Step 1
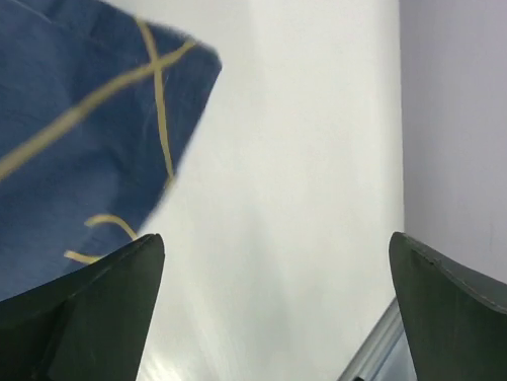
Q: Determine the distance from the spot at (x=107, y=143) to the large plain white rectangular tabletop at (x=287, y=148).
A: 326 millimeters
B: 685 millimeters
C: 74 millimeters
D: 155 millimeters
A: D: 155 millimeters
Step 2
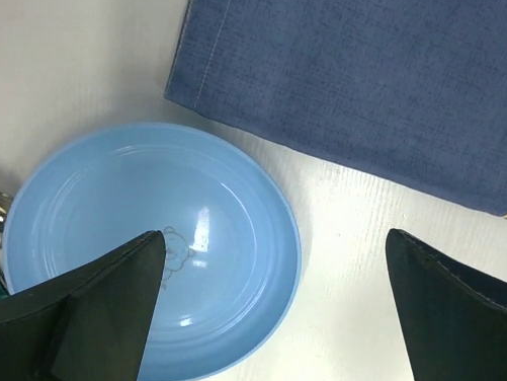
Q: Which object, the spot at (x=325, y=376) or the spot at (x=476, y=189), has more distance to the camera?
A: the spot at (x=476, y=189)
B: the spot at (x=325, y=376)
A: B: the spot at (x=325, y=376)
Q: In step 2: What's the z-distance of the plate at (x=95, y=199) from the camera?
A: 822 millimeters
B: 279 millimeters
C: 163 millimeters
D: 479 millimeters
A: B: 279 millimeters
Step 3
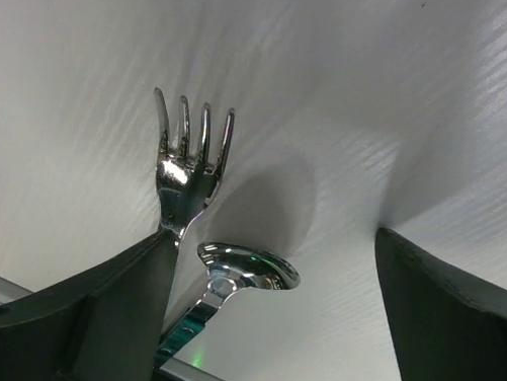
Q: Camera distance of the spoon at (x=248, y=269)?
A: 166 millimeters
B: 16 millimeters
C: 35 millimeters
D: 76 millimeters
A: A: 166 millimeters
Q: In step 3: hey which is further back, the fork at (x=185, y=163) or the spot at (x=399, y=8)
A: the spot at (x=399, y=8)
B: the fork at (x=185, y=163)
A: B: the fork at (x=185, y=163)
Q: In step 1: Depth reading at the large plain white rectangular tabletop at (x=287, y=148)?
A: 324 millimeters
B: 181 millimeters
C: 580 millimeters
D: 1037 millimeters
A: A: 324 millimeters
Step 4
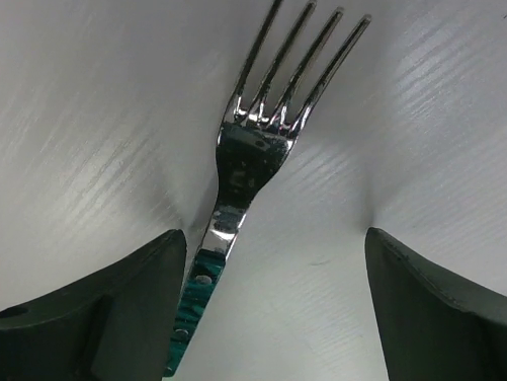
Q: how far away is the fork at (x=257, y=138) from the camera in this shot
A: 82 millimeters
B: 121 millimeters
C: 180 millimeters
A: B: 121 millimeters
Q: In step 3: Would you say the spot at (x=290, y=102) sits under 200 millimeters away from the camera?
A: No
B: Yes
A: B: Yes
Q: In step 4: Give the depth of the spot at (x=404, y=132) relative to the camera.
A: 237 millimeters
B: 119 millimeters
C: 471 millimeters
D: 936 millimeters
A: B: 119 millimeters
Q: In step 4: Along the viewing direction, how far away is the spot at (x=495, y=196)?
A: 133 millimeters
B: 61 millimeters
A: A: 133 millimeters
